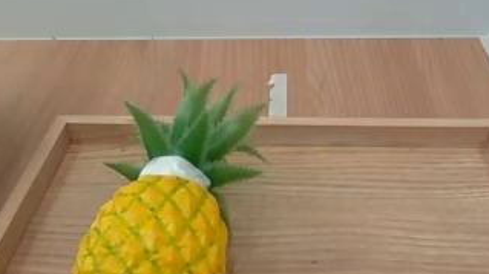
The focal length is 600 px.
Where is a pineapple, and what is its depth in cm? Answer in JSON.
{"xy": [158, 233], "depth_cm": 21.2}
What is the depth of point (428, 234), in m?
0.28
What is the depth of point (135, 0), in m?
0.46
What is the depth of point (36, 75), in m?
0.44
